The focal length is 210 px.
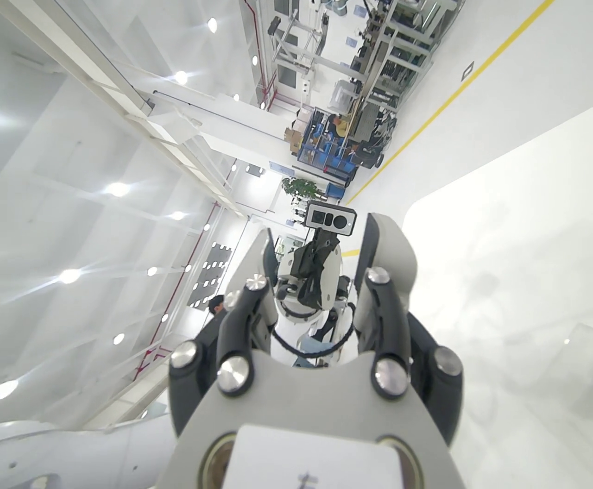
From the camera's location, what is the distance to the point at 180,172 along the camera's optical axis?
593.4 centimetres

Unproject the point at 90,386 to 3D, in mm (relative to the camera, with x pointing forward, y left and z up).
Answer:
(4738, 5178, -3661)

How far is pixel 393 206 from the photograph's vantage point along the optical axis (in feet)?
8.112

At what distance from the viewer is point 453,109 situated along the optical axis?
1923mm

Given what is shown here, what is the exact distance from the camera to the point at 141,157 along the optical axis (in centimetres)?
480.2

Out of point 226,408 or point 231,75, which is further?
point 231,75

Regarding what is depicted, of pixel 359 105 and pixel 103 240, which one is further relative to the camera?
pixel 103 240

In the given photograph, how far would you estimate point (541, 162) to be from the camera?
306 millimetres

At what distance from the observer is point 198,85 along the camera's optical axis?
5.224 metres

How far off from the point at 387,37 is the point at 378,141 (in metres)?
1.406

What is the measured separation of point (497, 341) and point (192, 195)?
7.653 m

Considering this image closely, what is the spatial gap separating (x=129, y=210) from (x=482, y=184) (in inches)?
246.20

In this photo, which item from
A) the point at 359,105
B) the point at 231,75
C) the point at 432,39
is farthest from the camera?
the point at 231,75

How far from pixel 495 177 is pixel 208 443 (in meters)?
0.508

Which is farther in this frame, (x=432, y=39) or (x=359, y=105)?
(x=359, y=105)

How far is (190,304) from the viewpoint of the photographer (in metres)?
7.070

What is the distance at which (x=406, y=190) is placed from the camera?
2.292m

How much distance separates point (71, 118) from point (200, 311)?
5.965m

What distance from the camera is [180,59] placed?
4.619m

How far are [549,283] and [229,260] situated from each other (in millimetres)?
8111

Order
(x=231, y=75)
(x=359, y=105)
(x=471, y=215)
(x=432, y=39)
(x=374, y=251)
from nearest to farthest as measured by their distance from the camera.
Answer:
(x=374, y=251), (x=471, y=215), (x=432, y=39), (x=359, y=105), (x=231, y=75)

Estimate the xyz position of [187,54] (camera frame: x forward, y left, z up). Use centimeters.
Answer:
(472.5, 290.5, 399.5)

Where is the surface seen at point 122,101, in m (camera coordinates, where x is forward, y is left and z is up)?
(4.070, 3.794, 2.511)
